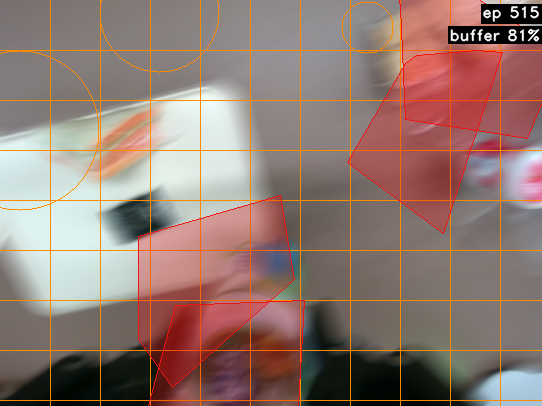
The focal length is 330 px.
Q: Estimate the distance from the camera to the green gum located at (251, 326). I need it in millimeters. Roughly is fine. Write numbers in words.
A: One hundred twenty millimetres
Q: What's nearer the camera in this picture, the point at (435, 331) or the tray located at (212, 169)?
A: The tray located at (212, 169)
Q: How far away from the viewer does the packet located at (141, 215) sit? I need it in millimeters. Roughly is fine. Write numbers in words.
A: Four hundred thirty-five millimetres
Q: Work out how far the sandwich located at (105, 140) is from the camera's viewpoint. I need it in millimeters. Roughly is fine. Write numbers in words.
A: Three hundred sixty-five millimetres
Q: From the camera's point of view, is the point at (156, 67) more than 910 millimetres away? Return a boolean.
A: False
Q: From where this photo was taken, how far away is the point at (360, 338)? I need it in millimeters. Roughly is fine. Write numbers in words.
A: Five hundred twenty-six millimetres
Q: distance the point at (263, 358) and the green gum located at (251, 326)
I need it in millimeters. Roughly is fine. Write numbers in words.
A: Fifteen millimetres
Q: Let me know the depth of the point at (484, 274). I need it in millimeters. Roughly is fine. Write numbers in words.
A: Four hundred ninety-six millimetres
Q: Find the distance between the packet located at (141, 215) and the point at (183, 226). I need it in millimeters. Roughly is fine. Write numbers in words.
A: Sixty-one millimetres
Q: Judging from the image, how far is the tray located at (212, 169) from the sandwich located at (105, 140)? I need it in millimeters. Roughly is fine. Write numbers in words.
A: One hundred thirty-six millimetres
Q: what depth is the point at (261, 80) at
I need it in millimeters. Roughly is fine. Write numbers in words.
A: Four hundred nineteen millimetres
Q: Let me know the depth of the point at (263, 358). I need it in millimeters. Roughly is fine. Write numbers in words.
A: One hundred twenty-three millimetres
